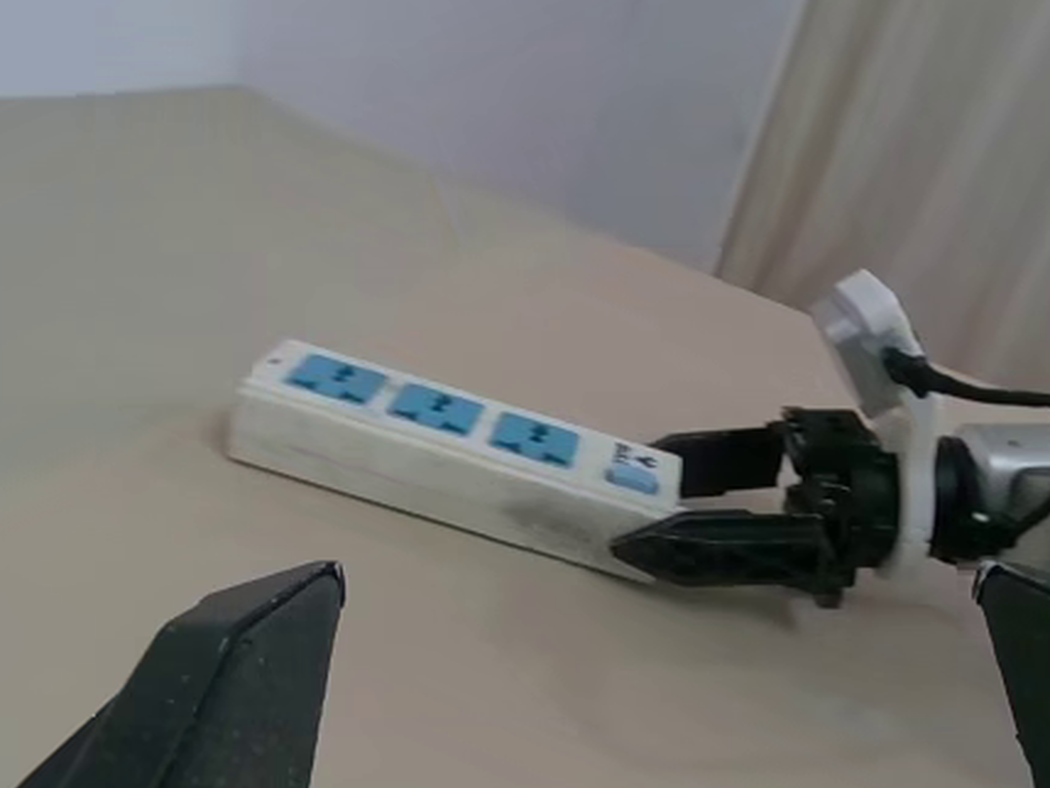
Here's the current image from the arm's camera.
**If the robot visits the power strip first and then the blue switch, which way does it travel between them, left or right?**
right

**Split the photo with one vertical cut so the power strip and the blue switch land in different parts: is the power strip in the left or right part?**
left

